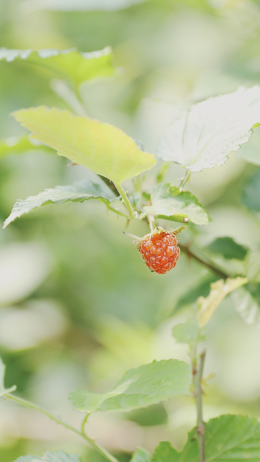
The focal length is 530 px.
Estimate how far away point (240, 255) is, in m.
0.256
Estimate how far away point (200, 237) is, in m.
0.273
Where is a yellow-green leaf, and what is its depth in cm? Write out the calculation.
Position in the image: (87, 142)
Endpoints: (15, 111), (150, 168)
Size in pixels = √((150 - 15)² + (168 - 111)²) = 147 px
Actual size ≈ 4.3 cm
Distance = focal length × actual size / size in pixels = 530 × 4.3 / 147 = 15.5 cm
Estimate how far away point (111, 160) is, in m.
0.164
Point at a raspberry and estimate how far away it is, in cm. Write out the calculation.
Position in the image: (160, 252)
Endpoints: (159, 232), (161, 274)
Size in pixels = √((161 - 159)² + (274 - 232)²) = 42 px
Actual size ≈ 1.5 cm
Distance = focal length × actual size / size in pixels = 530 × 1.5 / 42 = 18.9 cm
